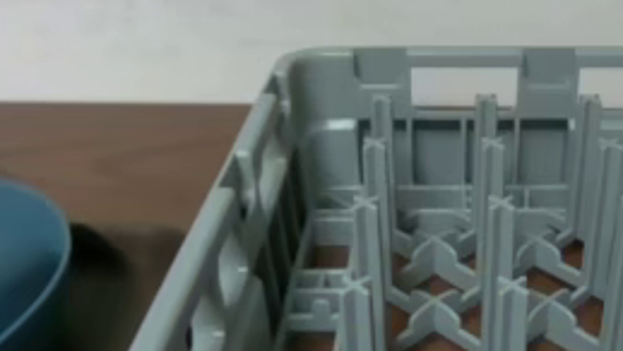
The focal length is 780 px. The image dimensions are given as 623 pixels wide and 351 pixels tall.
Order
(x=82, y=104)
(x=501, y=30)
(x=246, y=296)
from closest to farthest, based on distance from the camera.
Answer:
(x=246, y=296) < (x=501, y=30) < (x=82, y=104)

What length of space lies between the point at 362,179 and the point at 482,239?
0.09m

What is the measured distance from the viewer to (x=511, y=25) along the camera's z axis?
0.56 metres

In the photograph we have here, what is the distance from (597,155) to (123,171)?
1.021 feet

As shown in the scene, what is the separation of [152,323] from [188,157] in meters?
0.33

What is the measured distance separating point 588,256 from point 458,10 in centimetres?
24.8

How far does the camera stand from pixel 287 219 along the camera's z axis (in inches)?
15.53

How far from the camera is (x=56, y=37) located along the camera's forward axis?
2.108 ft

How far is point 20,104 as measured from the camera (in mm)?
668

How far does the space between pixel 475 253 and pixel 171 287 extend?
7.92 inches

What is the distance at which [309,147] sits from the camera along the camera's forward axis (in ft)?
1.44

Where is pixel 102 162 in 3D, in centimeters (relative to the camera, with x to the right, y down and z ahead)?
(-13.8, -0.8, 56.8)

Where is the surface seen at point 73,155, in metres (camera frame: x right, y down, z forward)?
(-0.159, -0.013, 0.579)

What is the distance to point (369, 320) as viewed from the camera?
0.924 ft

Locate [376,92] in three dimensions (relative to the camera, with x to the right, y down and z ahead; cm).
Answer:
(3.8, -4.6, 43.9)

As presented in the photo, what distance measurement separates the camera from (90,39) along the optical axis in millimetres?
638

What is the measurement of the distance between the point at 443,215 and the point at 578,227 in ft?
0.25

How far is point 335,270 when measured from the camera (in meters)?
0.40

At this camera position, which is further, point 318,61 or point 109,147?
point 109,147

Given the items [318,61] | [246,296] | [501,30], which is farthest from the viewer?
[501,30]

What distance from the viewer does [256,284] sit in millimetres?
331

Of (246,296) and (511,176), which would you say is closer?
(246,296)
